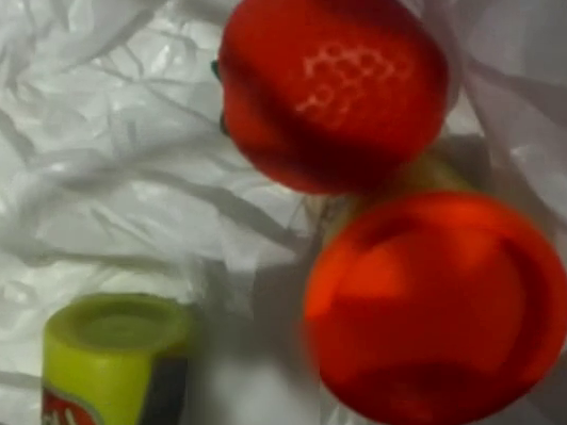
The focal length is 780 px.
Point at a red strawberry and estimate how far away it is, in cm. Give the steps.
Position in the image: (331, 63)
Edge pixels: (240, 148), (410, 13)
Size in pixels = √((410 − 240)² + (148 − 13)²) = 217 px
Real size ≈ 4.1 cm
Distance from the camera = focal length × real size ÷ size in pixels = 780 × 4.1 ÷ 217 = 14.7 cm
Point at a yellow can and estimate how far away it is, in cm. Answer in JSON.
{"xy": [113, 332], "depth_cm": 18.8}
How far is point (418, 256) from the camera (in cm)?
14.7
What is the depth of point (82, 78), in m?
0.175
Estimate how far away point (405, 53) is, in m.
0.142
